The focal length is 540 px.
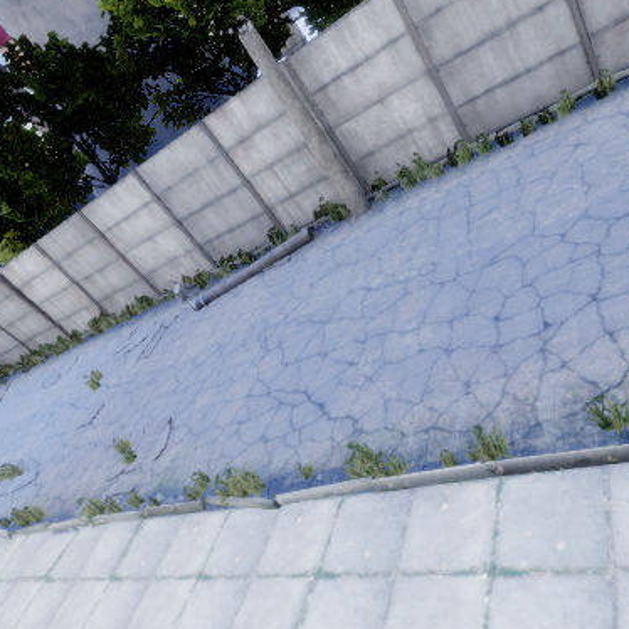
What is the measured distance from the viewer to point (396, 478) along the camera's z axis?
5782 mm

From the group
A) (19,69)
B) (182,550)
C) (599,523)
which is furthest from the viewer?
(19,69)

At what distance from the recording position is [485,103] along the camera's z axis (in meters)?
12.0

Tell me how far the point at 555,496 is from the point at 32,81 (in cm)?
2203

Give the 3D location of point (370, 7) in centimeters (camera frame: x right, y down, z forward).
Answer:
(123, -633, 1163)

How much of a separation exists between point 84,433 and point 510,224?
11070 mm

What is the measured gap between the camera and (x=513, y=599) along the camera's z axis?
415cm

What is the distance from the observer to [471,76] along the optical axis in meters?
11.8

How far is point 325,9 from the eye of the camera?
14.5 metres

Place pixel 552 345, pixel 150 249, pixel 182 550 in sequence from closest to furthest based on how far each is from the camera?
pixel 552 345 → pixel 182 550 → pixel 150 249

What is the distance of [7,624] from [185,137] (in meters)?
11.8

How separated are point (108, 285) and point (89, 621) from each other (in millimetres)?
14472

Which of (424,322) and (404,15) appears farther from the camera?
(404,15)

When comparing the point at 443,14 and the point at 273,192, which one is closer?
the point at 443,14

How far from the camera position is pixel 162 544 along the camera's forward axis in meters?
7.89

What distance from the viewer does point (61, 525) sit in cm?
1015

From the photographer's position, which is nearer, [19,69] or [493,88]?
[493,88]

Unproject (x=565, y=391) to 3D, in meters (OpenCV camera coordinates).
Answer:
(2.68, 0.82, 5.47)

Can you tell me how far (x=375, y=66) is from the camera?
12.3m

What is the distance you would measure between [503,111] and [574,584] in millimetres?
10594

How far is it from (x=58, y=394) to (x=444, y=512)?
16060mm

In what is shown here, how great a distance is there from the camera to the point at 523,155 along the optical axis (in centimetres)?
1054

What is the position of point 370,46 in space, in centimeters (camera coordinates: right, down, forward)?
(128, -578, 1210)
